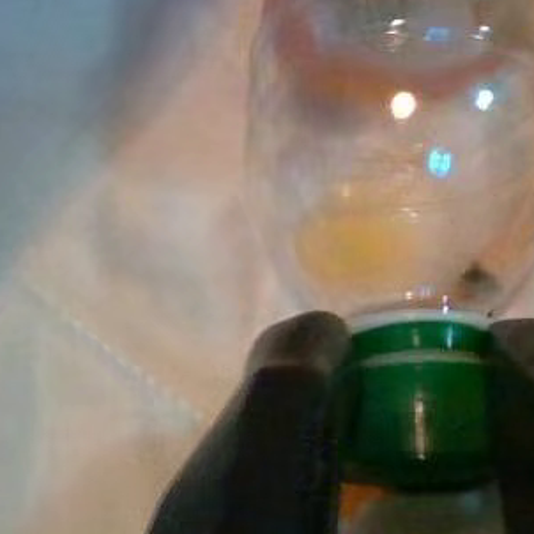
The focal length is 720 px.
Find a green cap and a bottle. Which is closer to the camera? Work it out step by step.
Green cap: at (416, 435), depth ≈ 9.6 cm
Bottle: at (412, 103), depth ≈ 12.0 cm
Compare the depths: 9.6 < 12.0
Answer: green cap
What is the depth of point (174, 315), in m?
0.121
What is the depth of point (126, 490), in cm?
10.7
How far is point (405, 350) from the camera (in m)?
0.103
